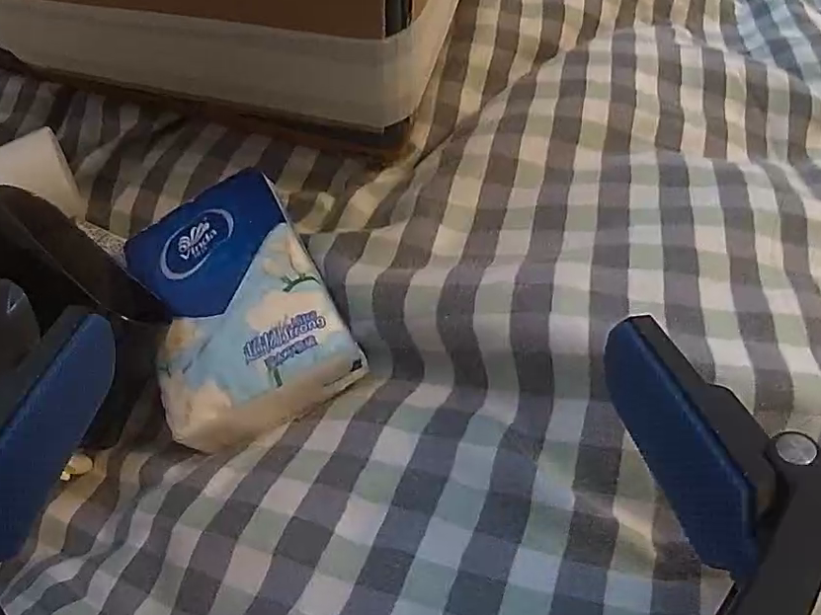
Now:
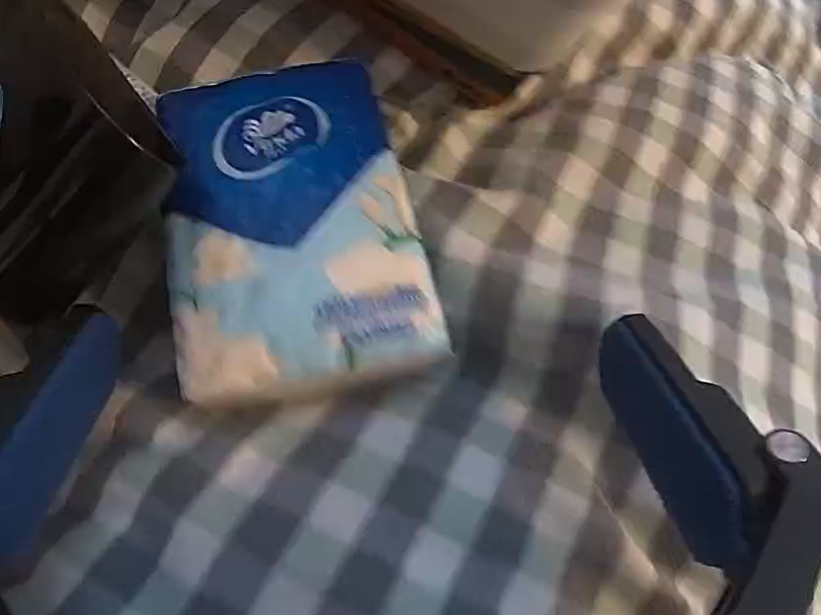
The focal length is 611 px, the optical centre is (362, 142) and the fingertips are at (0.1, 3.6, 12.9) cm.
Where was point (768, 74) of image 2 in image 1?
[656, 30]
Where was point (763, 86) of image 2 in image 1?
[644, 44]
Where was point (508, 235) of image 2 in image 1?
[404, 256]
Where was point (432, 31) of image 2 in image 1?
[314, 123]
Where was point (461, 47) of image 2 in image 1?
[339, 127]
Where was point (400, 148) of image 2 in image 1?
[317, 220]
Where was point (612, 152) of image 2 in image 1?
[492, 160]
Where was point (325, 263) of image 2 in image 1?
[245, 315]
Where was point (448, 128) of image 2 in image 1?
[355, 192]
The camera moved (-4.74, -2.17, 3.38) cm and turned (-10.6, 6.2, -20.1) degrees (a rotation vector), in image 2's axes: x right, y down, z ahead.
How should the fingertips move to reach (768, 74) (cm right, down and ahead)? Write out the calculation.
In image 1: (656, 30)
Lens distortion: too large to triangulate
Estimated depth ≈ 20.4 cm
Right of the camera ≈ 16.3 cm
Down from the camera ≈ -2.7 cm
Offset = (right, down, depth) − fingertips = (16.3, -2.7, 20.4) − (0.1, 3.6, 12.9) = (16.2, -6.3, 7.5) cm
Is that point where the fingertips would close? no
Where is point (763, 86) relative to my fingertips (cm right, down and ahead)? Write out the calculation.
In image 1: (644, 44)
Lens distortion: too large to triangulate
Estimated depth ≈ 19.2 cm
Right of the camera ≈ 15.0 cm
Down from the camera ≈ -2.1 cm
Offset = (right, down, depth) − fingertips = (15.0, -2.1, 19.2) − (0.1, 3.6, 12.9) = (14.9, -5.7, 6.3) cm
Is that point where the fingertips would close? no
